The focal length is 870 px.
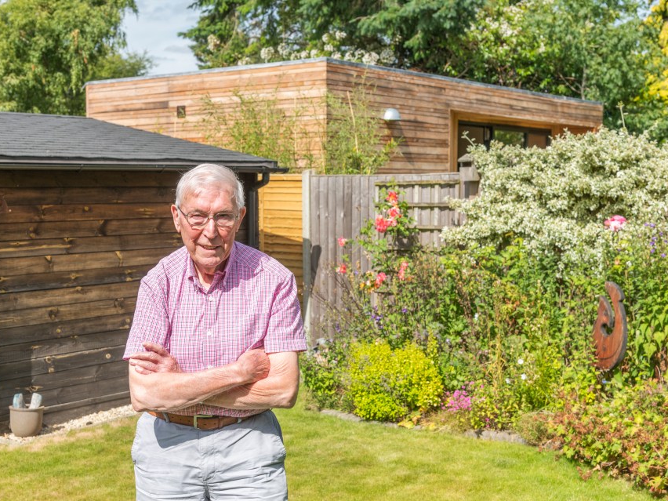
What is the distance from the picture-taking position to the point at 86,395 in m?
8.21

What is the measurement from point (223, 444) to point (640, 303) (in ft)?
14.9

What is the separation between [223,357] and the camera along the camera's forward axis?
3115 mm

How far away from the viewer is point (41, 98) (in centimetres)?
2836

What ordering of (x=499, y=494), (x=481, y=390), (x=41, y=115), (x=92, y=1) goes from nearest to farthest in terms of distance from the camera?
(x=499, y=494), (x=481, y=390), (x=41, y=115), (x=92, y=1)

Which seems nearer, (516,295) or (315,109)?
(516,295)

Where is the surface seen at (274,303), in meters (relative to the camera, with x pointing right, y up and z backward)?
(-0.21, -0.19, -3.14)

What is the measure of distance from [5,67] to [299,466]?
2455 cm

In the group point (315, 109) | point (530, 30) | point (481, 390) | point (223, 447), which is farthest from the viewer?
point (530, 30)

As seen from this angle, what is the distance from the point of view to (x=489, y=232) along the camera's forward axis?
28.2 ft

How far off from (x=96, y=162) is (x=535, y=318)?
401 cm

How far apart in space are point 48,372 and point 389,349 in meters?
3.10

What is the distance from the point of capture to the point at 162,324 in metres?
3.11

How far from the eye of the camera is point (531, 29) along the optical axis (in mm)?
22974

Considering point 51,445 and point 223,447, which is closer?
point 223,447

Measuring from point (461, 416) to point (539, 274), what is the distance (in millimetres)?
1417

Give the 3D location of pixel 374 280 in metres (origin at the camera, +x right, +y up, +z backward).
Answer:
(0.41, -0.31, -8.90)

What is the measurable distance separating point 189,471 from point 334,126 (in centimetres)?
1002

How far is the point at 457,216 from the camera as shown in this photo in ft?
30.1

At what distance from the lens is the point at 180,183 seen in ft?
10.3

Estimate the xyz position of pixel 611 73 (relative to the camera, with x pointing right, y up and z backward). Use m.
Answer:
(7.02, 4.49, -22.11)

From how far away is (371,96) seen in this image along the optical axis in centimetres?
1330

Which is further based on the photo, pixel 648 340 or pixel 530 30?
pixel 530 30
